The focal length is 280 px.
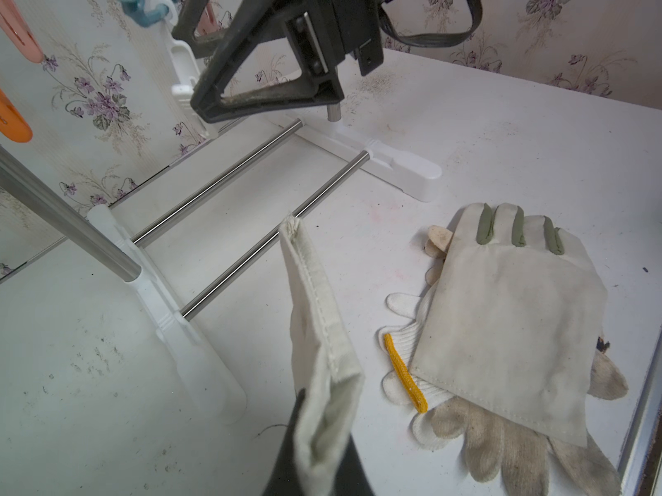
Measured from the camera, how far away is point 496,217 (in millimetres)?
363

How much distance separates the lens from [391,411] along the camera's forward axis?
0.28 metres

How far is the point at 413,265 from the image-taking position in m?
0.36

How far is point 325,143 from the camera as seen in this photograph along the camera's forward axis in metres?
0.50

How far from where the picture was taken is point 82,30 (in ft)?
1.31

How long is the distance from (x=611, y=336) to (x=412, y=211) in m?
0.24

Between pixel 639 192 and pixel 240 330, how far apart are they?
0.56m

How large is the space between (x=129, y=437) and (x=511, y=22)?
0.91 m

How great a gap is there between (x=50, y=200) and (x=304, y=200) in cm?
30.1

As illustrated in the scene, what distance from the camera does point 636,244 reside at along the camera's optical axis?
352mm

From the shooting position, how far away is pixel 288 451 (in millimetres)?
68

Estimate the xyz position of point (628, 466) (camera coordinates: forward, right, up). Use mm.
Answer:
(244, 245, -169)

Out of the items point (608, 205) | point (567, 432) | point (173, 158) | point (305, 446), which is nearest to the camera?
point (305, 446)

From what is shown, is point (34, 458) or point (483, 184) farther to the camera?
point (483, 184)

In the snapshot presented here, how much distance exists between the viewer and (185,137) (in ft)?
1.90

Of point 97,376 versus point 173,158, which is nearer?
point 97,376

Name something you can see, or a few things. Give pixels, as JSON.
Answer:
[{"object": "glove", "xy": [313, 300]}]

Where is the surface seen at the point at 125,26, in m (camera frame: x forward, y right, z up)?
(0.436, -0.337, 0.340)
